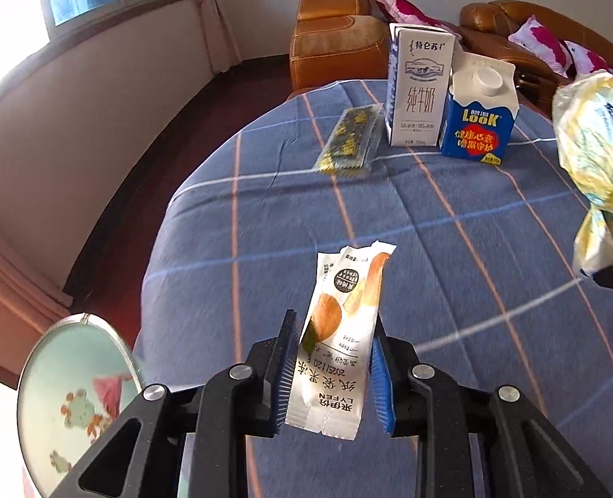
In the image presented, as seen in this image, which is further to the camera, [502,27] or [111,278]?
[502,27]

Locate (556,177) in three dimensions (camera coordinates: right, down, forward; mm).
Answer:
(284, -83, 231)

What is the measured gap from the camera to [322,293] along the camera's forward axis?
11.9 centimetres

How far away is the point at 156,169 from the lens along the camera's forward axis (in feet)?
4.766

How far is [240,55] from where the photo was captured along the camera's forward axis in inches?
80.16

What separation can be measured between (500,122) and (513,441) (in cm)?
28.4

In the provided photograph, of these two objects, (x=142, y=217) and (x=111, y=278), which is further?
(x=142, y=217)

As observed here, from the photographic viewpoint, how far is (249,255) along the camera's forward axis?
214mm

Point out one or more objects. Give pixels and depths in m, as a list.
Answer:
- flat packet (349,140): 0.267 m
- capped carton (480,117): 0.223 m
- table (471,239): 0.204 m
- tall carton (417,89): 0.230 m

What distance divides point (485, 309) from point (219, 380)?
0.575 feet

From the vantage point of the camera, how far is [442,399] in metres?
0.063

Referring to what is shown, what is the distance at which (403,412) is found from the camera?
0.065 m

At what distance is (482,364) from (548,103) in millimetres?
1952

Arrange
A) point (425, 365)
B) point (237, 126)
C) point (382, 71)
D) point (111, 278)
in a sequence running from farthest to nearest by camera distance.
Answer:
point (237, 126), point (111, 278), point (382, 71), point (425, 365)

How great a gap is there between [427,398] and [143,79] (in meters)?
1.811

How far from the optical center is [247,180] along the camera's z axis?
26.4cm

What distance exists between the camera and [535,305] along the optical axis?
0.161m

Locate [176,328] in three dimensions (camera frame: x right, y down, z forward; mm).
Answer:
(-91, 55, 181)
